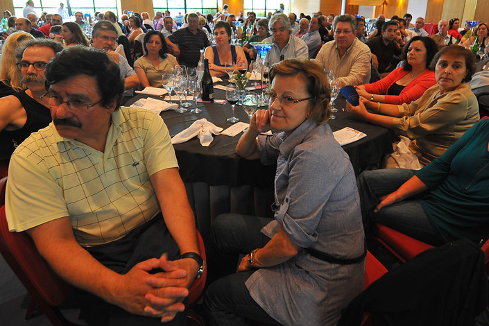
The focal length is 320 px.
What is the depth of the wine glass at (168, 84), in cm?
265.8
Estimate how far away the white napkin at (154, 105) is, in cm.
254.3
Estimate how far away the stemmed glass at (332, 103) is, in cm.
263.3
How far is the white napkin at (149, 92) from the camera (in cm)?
305.5
